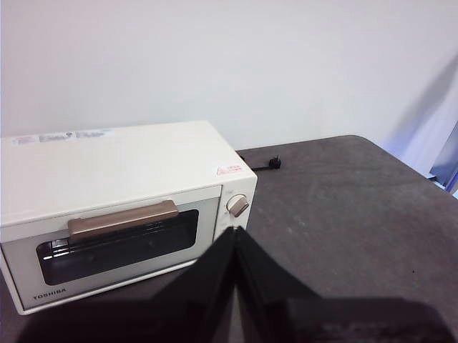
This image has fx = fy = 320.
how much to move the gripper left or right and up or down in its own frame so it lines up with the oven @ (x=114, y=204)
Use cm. Left by 15.6 cm / down by 11.6 cm
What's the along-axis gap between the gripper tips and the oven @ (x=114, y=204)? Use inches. About 10.8 in
